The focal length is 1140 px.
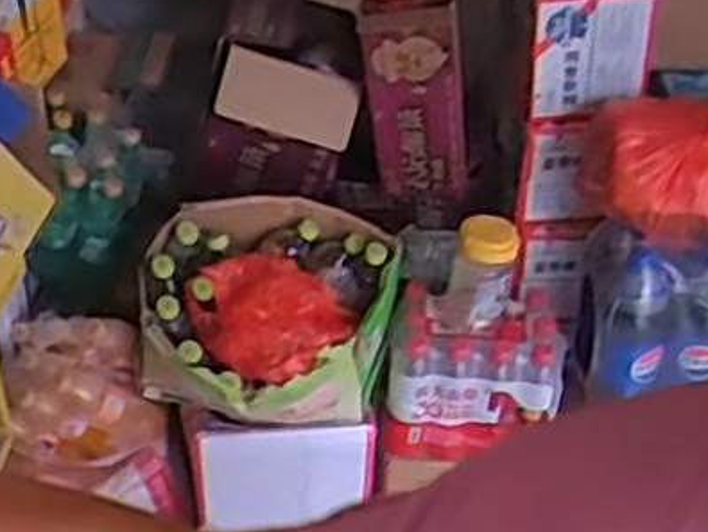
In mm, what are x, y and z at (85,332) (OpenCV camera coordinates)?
(-398, 98, 1674)

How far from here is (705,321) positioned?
5.624 ft

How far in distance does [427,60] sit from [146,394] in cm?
66.6

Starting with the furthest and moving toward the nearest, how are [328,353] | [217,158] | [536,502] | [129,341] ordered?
[217,158]
[129,341]
[328,353]
[536,502]

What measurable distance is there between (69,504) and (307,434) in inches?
49.35

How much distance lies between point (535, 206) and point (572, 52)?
25.6cm

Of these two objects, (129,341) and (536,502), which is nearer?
(536,502)

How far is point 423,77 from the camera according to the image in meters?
1.788

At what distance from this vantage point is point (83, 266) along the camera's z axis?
6.173 feet

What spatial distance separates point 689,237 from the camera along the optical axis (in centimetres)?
170.0

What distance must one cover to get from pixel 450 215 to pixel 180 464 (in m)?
0.672

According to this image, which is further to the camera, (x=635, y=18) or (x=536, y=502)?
(x=635, y=18)

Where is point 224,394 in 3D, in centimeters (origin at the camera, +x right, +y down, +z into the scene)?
(-17.9, 17.9, 157.4)

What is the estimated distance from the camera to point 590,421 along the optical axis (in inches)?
13.77

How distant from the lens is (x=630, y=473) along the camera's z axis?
1.022 ft

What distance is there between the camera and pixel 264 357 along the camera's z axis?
5.081ft

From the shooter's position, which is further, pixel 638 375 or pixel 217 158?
pixel 217 158

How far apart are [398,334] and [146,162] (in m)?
0.536

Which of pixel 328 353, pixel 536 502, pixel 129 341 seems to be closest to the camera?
pixel 536 502

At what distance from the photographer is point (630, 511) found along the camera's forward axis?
0.979 feet

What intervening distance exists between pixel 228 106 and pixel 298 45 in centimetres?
24.7

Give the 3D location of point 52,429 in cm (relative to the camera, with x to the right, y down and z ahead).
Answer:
(-44.5, 24.1, 166.2)

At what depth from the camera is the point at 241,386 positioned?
5.115ft
